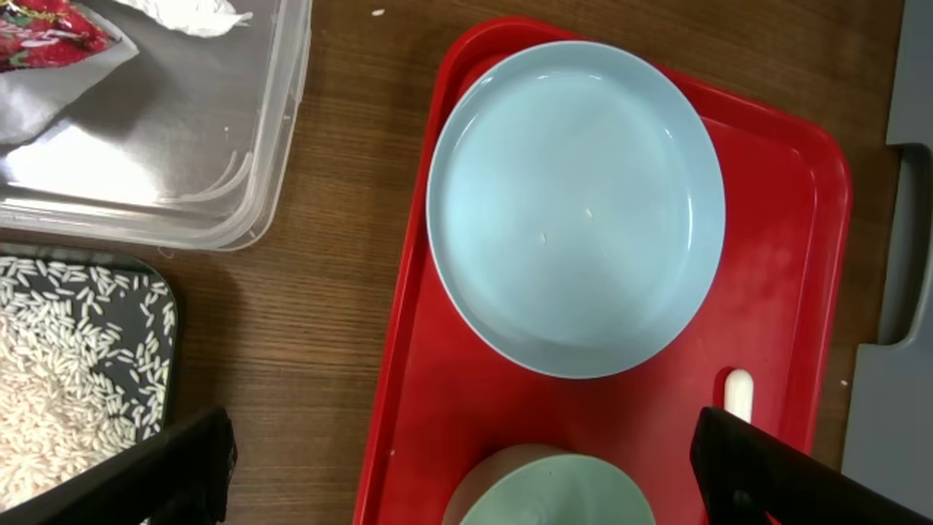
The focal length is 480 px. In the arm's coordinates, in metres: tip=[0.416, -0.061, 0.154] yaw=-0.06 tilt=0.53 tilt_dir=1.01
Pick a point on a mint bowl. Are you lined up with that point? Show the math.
Mint bowl: pixel (554, 495)
Where the gripper would land: (381, 328)
Error right in the picture ≈ 0.100 m
Error up in the picture ≈ -0.098 m
Picture right, in the arm's axes = (cos(yaw), sin(yaw)) = (cos(-0.06), sin(-0.06)) = (0.998, -0.060)
Picture up, in the arm's axes = (-sin(yaw), cos(yaw)) = (0.060, 0.998)
Move = error right × picture right + error up × picture up = 0.100 × (0.998, -0.060) + (-0.098) × (0.060, 0.998) = (0.094, -0.104) m
New position = tip + move = (0.416, -0.061) + (0.094, -0.104) = (0.510, -0.165) m
Distance to move = √(0.094² + (-0.104)²) = 0.140 m
Lined up (within 0.02 m)? 0.140 ≥ 0.02, so no
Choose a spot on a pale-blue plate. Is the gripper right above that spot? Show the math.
Pale-blue plate: pixel (575, 204)
Where the gripper would land: (381, 328)
Error right in the picture ≈ 0.111 m
Error up in the picture ≈ 0.071 m
Picture right, in the arm's axes = (cos(yaw), sin(yaw)) = (cos(-0.06), sin(-0.06)) = (0.998, -0.060)
Picture up, in the arm's axes = (-sin(yaw), cos(yaw)) = (0.060, 0.998)
Move = error right × picture right + error up × picture up = 0.111 × (0.998, -0.060) + 0.071 × (0.060, 0.998) = (0.115, 0.064) m
New position = tip + move = (0.416, -0.061) + (0.115, 0.064) = (0.531, 0.003) m
Distance to move = √(0.115² + 0.064²) = 0.132 m
Lined up (within 0.02 m)? 0.132 ≥ 0.02, so no
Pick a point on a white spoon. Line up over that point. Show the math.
White spoon: pixel (739, 393)
Where the gripper would land: (381, 328)
Error right in the picture ≈ 0.233 m
Error up in the picture ≈ -0.047 m
Picture right, in the arm's axes = (cos(yaw), sin(yaw)) = (cos(-0.06), sin(-0.06)) = (0.998, -0.060)
Picture up, in the arm's axes = (-sin(yaw), cos(yaw)) = (0.060, 0.998)
Move = error right × picture right + error up × picture up = 0.233 × (0.998, -0.060) + (-0.047) × (0.060, 0.998) = (0.230, -0.061) m
New position = tip + move = (0.416, -0.061) + (0.230, -0.061) = (0.646, -0.122) m
Distance to move = √(0.230² + (-0.061)²) = 0.238 m
Lined up already (within 0.02 m)? 0.238 ≥ 0.02, so no
